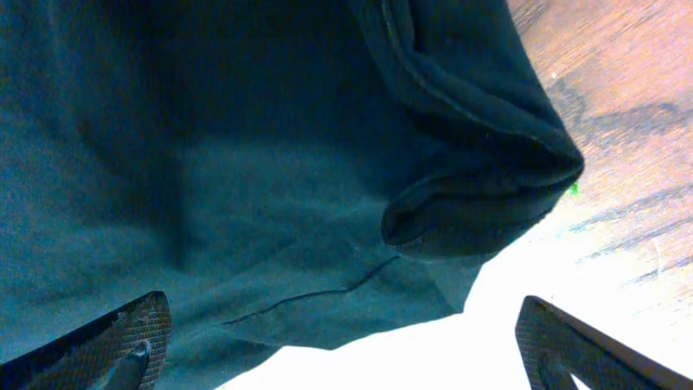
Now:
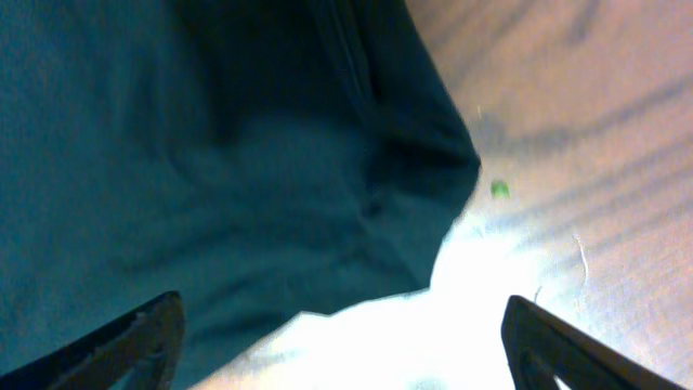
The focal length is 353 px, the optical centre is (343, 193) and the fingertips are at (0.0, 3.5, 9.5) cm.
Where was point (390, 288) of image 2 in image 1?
[413, 315]
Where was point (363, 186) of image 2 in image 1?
[387, 189]
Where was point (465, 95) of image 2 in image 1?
[535, 49]
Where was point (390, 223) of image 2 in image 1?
[423, 233]
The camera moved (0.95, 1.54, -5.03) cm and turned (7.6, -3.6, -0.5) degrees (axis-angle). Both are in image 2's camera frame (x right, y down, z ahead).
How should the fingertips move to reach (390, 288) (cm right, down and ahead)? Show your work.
Match in image 1: (413, 315)
Lens distortion: small
Without the rotation = (413, 315) rotated by (-7.6, 3.6, 0.5) degrees = (440, 373)
Disparity in y = 373 - 288 = 85 px
Pixels from centre = 373 - 193 = 180 px
Depth = (focal length * move down - pixels from centre * move ahead) / disparity = (353 * 1.54 - 180 * (-5.03)) / 85 = (543.62 - (-905.4)) / 85 = 1449.02 / 85 = 17.0 cm
Right of the camera = (x - centre x) * depth / focal length = (390 - 343) * 17.0 / 353 = 2.3 cm
Down from the camera = (y - centre y) * depth / focal length = (288 - 193) * 17.0 / 353 = 4.6 cm
Offset = (right, down, depth) - fingertips = (2.3, 4.6, 17.0) - (0.0, 3.5, 9.5) = (2.3, 1.1, 7.5) cm
Would closing now pinch that exact spot? no
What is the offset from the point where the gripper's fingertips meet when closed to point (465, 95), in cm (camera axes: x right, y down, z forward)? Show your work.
Match in image 1: (535, 49)
Lens distortion: small
Without the rotation = (535, 49) rotated by (-7.6, 3.6, 0.5) degrees = (557, 99)
Disparity in x = 557 - 465 = 92 px
Pixels from centre = 557 - 343 = 214 px
Depth = (focal length * move right - pixels from centre * move ahead) / disparity = (353 * 0.95 - 214 * (-5.03)) / 92 = (335.35 - (-1076.42)) / 92 = 1411.77 / 92 = 15.3 cm
Right of the camera = (x - centre x) * depth / focal length = (465 - 343) * 15.3 / 353 = 5.3 cm
Down from the camera = (y - centre y) * depth / focal length = (95 - 193) * 15.3 / 353 = -4.2 cm
Offset = (right, down, depth) - fingertips = (5.3, -4.2, 15.3) - (0.0, 3.5, 9.5) = (5.3, -7.7, 5.8) cm
Would closing now pinch that exact spot? no
